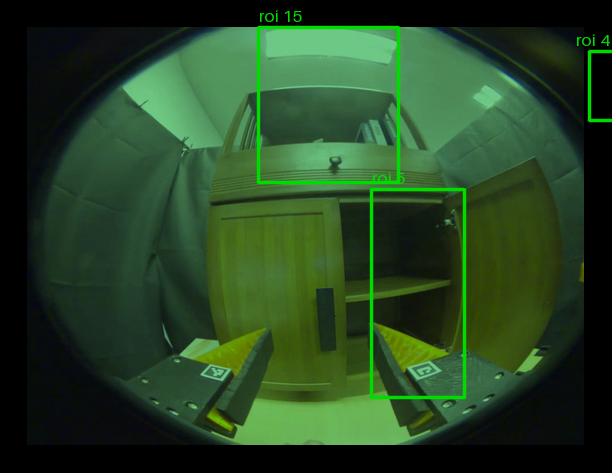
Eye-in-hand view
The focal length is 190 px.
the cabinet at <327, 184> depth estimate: 36.1 centimeters.
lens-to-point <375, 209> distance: 43.3 centimeters.
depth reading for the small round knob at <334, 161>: 36.0 centimeters.
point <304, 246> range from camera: 34.2 centimeters.
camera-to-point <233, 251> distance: 34.3 centimeters.
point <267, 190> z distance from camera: 36.5 centimeters.
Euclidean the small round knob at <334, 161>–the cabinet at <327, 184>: 6.3 centimeters.
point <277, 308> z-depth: 32.4 centimeters.
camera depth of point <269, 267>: 33.7 centimeters.
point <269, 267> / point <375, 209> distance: 29.5 centimeters.
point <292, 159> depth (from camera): 38.2 centimeters.
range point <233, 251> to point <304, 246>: 13.8 centimeters.
